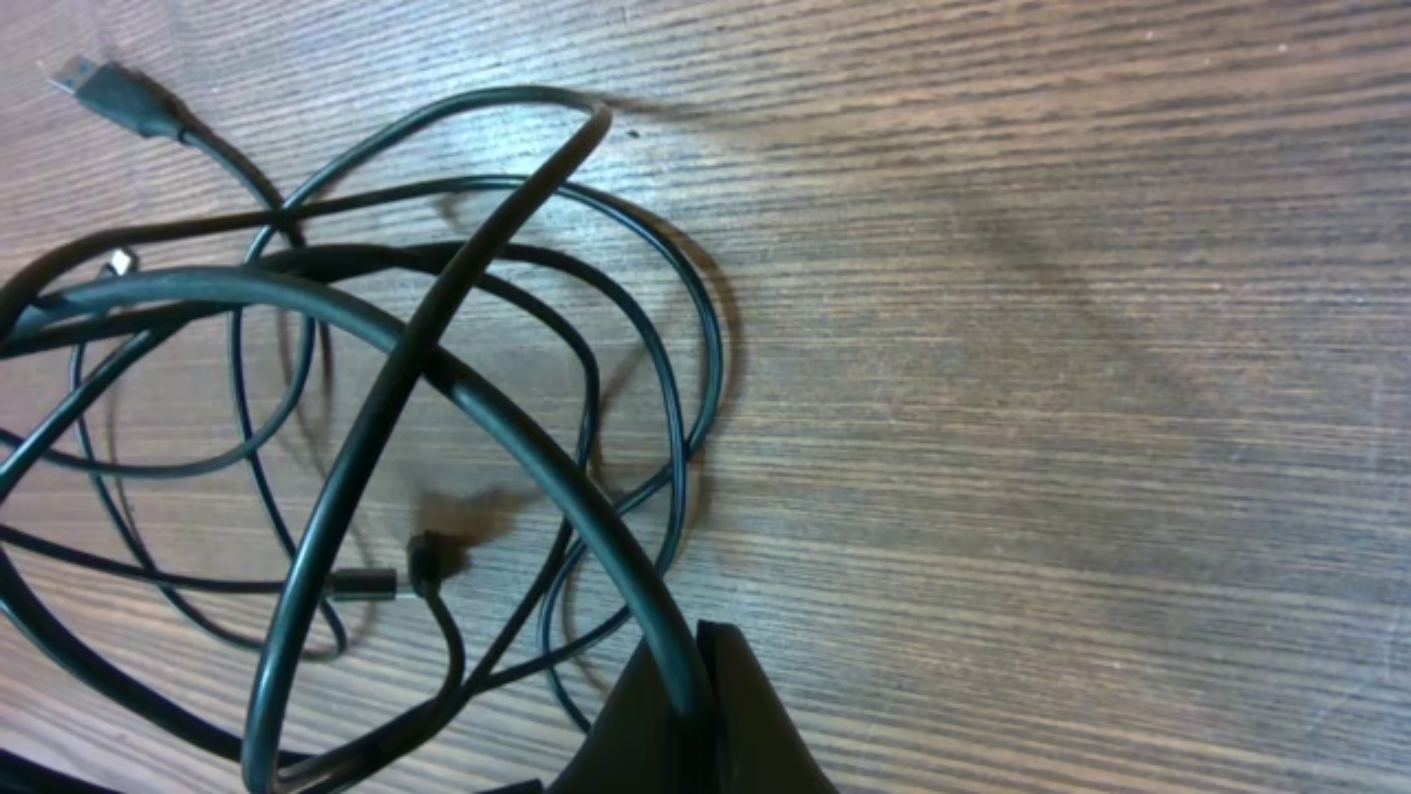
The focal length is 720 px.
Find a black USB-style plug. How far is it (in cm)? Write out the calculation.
Pixel: (111, 89)
Edge pixels: (111, 120), (134, 72)
Span in the image = sqrt((134 - 111)^2 + (120 - 72)^2) = 53 px
Real span ≈ 1.6 cm
Depth = focal length * real span / span in the image = 720 * 1.6 / 53 = 21.7 cm
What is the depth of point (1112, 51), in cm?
12.5
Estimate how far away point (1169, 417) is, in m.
0.134
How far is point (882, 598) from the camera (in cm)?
16.5
